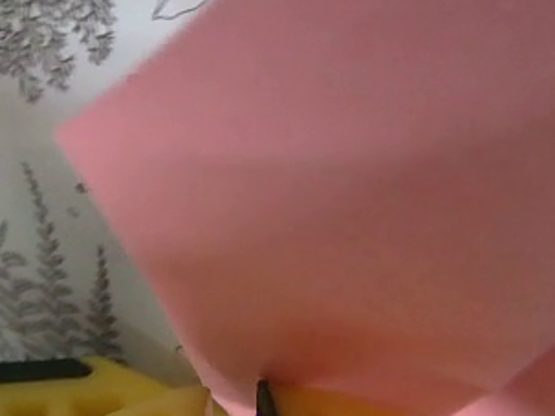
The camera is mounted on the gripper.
Give an estimate of the distance between the surface at <105, 389> and the surface at <464, 336>. I get 7.4 cm.
Tell me: the surface at <325, 332> or the surface at <65, 262>, which is nearer the camera? The surface at <325, 332> is nearer the lens.
Guess how far the surface at <59, 369> is from the lens. The surface at <59, 369> sits about 14.0 cm away.
Who is nearer to the camera, the surface at <105, 389> or the surface at <32, 213>? The surface at <105, 389> is closer to the camera.
Q: distance between the surface at <59, 369> and the surface at <32, 213>? Roughly 4.1 cm.
How far is the surface at <24, 21> from where the picture was taken? About 14.2 cm.
What depth would a depth sensor at the camera report for the surface at <464, 336>? Approximately 8.9 cm.
